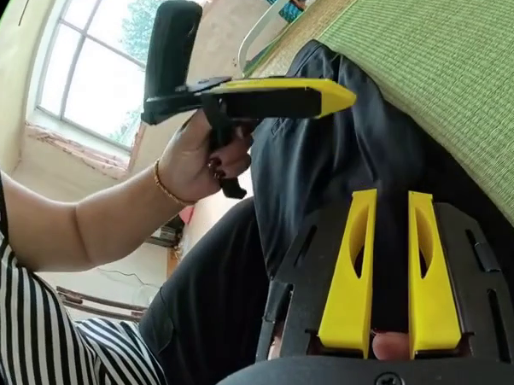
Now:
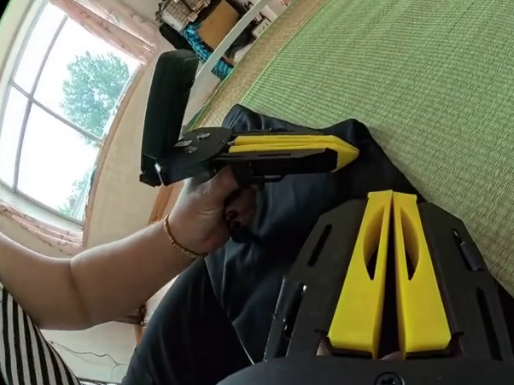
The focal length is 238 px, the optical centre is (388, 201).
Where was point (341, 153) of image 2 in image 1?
moved
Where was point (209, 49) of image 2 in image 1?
out of view
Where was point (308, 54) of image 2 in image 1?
out of view
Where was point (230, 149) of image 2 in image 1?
moved
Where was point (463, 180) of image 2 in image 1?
out of view
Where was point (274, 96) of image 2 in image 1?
[358, 36]
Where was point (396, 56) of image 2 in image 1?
out of view
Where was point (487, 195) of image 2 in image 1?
out of view
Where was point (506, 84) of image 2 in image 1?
out of view
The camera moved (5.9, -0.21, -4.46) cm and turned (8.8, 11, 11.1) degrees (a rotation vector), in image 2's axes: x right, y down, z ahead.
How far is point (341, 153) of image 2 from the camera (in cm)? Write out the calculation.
In image 1: it moved, so can't triangulate
Depth ≈ 21.4 cm
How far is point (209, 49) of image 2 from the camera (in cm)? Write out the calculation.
In image 1: out of view, so can't triangulate
Depth ≈ 155.4 cm
